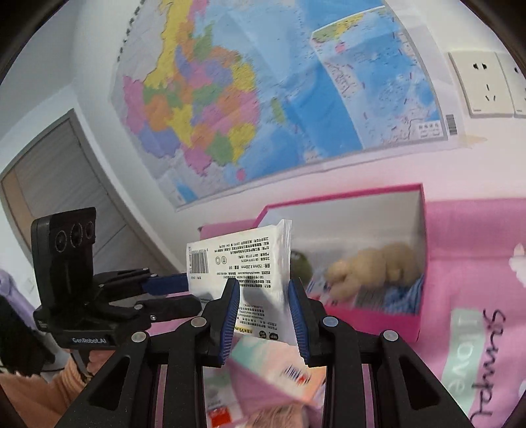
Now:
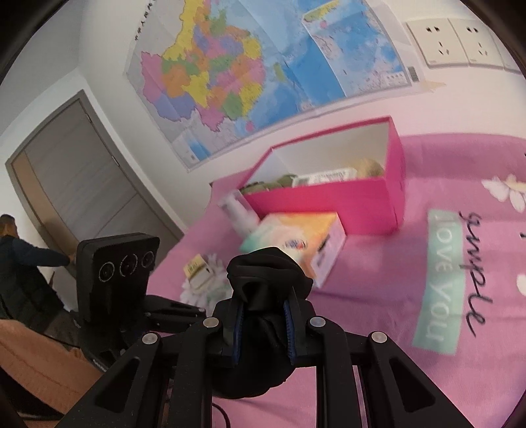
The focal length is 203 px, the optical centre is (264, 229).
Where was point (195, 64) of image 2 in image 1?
[177, 94]
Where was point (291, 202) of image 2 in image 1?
hidden
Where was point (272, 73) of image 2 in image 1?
[269, 111]
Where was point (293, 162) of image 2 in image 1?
[294, 228]
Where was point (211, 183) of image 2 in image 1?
[200, 228]
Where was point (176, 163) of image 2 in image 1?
[163, 200]
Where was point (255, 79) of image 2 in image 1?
[248, 118]
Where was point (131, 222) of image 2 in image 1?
[119, 254]
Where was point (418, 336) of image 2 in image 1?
out of view
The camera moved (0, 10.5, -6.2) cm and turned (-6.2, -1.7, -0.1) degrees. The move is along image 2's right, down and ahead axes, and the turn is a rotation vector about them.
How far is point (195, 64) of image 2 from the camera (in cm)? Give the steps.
Match in image 1: (177, 94)
Lens distortion: too large to triangulate
Estimated depth ≈ 39.7 cm
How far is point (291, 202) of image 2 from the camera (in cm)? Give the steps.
Match in image 1: hidden, so can't triangulate
Estimated depth ≈ 28.1 cm
